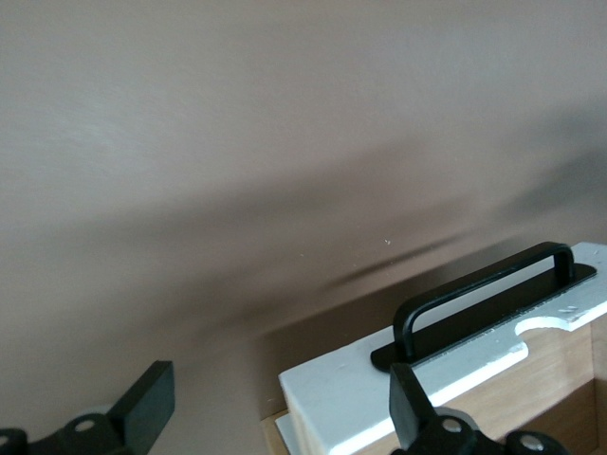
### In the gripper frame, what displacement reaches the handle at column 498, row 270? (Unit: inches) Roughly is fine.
6 to the right, 1 up, 4 forward

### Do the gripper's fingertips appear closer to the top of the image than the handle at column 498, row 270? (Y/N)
N

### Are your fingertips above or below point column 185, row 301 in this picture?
below

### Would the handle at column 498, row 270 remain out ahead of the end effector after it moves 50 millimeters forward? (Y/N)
Y

